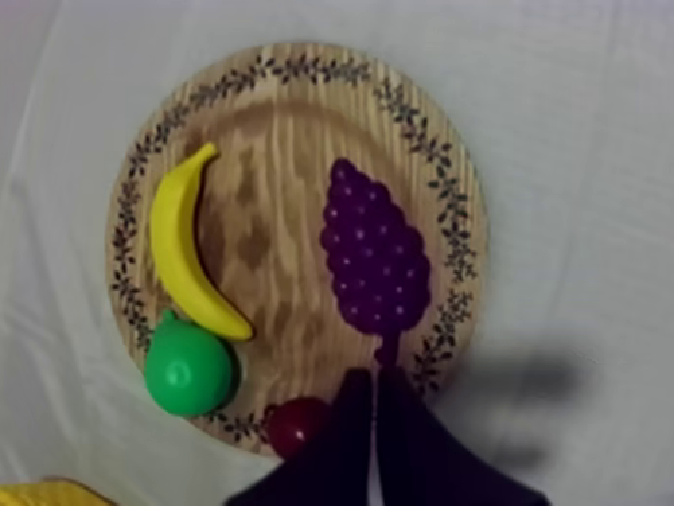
I want to know how far the surface at (264, 459) is from the camera.
Answer: 40.7 cm
Is it more than 20 cm from the camera to the wooden board at (460, 202)? Answer yes or no.
Answer: yes
Of the two, the surface at (242, 319) and the surface at (588, 323), which is closest to the camera?
Answer: the surface at (588, 323)
Which has more distance from the camera: the surface at (614, 304) or the surface at (249, 178)?
Answer: the surface at (249, 178)
Measure how far the wooden board at (460, 202) and the surface at (614, 304) are from each other.
Answer: 13.3 cm
How far off is the surface at (316, 228) from whoever took this picture?
Answer: 39.6 cm
